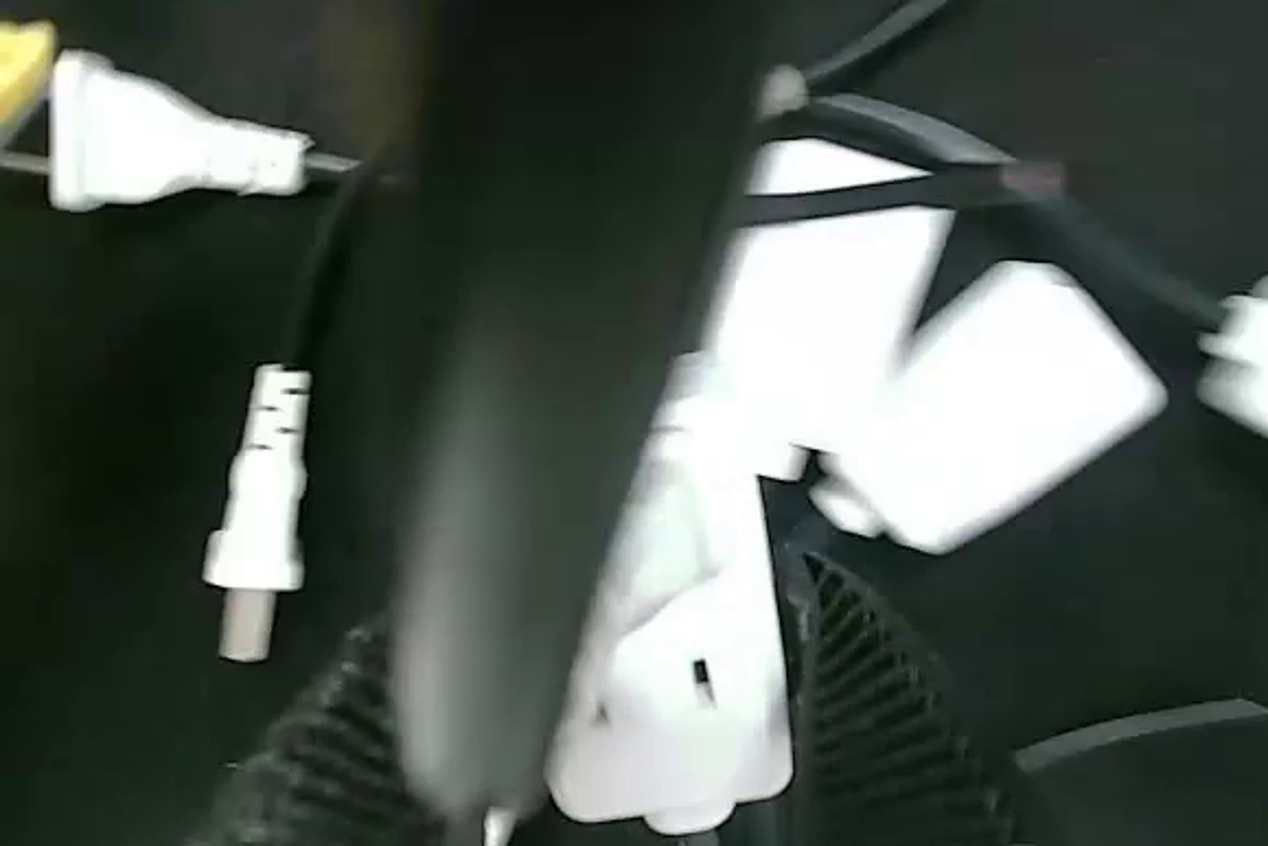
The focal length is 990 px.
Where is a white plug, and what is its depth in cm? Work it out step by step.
Pixel: (255, 555)
Opposite edges: (249, 661), (262, 367)
Apparent span = √((262 − 249)² + (661 − 367)²) = 294 px
True span ≈ 5.7 cm
Distance from the camera = focal length × true span / apparent span = 990 × 5.7 / 294 = 19.2 cm
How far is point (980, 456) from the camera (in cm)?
17.7
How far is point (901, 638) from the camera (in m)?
0.108
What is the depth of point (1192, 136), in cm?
18.4
